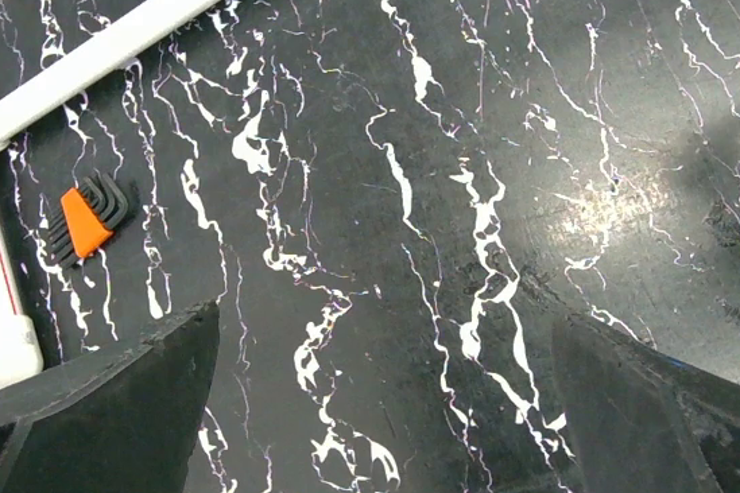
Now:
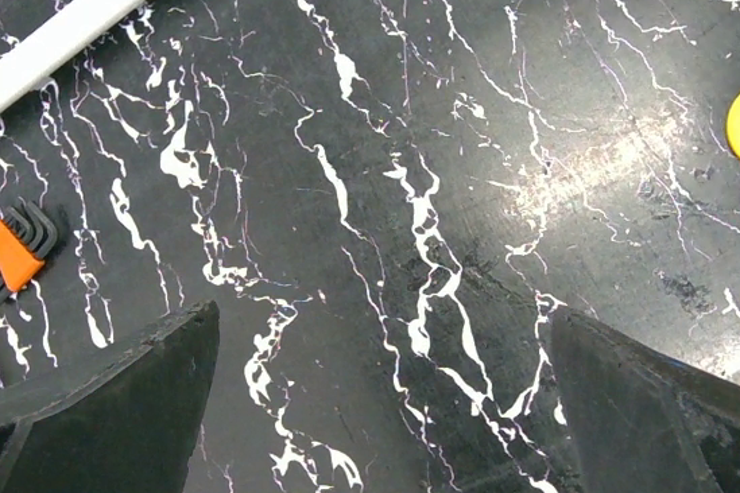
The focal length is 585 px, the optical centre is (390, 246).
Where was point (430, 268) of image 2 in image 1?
[488, 274]
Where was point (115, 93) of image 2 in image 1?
[195, 78]
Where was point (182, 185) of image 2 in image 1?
[251, 170]
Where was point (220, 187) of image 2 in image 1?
[288, 176]
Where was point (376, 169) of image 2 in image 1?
[443, 171]
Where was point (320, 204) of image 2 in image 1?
[384, 200]
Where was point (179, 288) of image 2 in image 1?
[239, 270]
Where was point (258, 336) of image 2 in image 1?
[310, 323]
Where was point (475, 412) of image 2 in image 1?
[519, 420]
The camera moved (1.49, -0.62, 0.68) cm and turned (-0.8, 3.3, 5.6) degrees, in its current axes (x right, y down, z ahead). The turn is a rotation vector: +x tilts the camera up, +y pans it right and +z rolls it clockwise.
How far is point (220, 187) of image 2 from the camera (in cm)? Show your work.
Same point in image 1: (288, 176)
Lens distortion: small
Corrected for the turn = (288, 176) rotated by (0.8, -3.3, -5.6) degrees = (246, 179)
Disparity in x = 246 - 220 = 26 px
Pixels from centre = 246 - 390 = -144 px
Depth = (focal length * move right - pixels from centre * move ahead) / disparity = (585 * 1.49 - (-144) * 0.68) / 26 = (871.65 - (-97.92)) / 26 = 969.57 / 26 = 37.3 cm
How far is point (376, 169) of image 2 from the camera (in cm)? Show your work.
Same point in image 1: (443, 171)
Lens distortion: small
Corrected for the turn = (443, 171) rotated by (0.8, -3.3, -5.6) degrees = (401, 160)
Disparity in x = 401 - 376 = 25 px
Pixels from centre = 401 - 390 = 11 px
Depth = (focal length * move right - pixels from centre * move ahead) / disparity = (585 * 1.49 - 11 * 0.68) / 25 = (871.65 - 7.48) / 25 = 864.17 / 25 = 34.6 cm
